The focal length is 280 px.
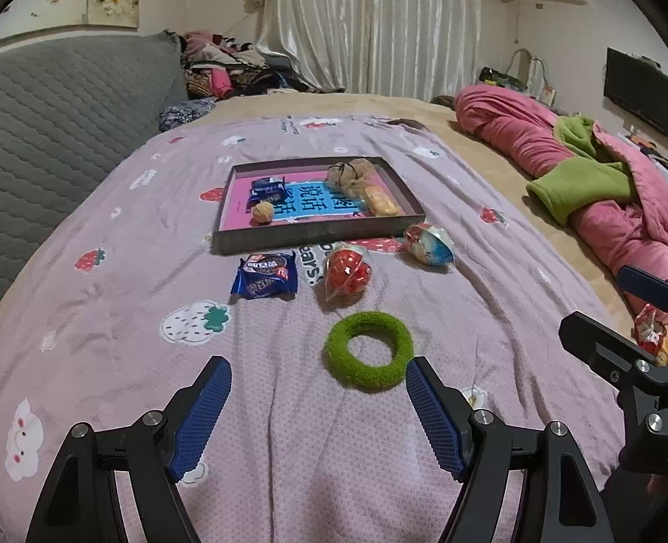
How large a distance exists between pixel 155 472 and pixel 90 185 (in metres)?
0.908

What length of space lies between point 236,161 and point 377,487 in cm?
63.3

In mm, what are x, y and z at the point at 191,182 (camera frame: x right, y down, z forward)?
(-294, -188, 510)

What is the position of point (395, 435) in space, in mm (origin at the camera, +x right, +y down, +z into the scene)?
(50, 128, 190)

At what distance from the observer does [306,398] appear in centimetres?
21.3

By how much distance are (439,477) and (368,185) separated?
426 millimetres

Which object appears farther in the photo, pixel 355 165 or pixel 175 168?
pixel 175 168

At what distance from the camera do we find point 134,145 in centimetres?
80.9

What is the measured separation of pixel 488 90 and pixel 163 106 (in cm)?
143.5

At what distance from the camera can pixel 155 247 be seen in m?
0.355

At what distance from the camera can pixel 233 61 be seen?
57.81 inches

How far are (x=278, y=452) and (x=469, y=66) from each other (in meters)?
3.571

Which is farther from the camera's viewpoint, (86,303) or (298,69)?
(298,69)

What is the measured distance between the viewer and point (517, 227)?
1.445 ft

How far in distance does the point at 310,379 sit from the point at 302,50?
2.754 metres

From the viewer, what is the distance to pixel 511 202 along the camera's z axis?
53.3cm

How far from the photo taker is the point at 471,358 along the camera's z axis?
9.62 inches

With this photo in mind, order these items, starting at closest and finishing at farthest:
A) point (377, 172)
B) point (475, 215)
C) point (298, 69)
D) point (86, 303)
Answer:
1. point (86, 303)
2. point (475, 215)
3. point (377, 172)
4. point (298, 69)

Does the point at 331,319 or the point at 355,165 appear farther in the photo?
the point at 355,165

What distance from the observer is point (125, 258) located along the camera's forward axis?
332 millimetres

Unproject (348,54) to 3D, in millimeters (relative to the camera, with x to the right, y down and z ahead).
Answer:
(165, -2063, 2080)

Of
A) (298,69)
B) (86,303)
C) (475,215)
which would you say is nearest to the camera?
(86,303)

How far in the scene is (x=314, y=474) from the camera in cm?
16.6
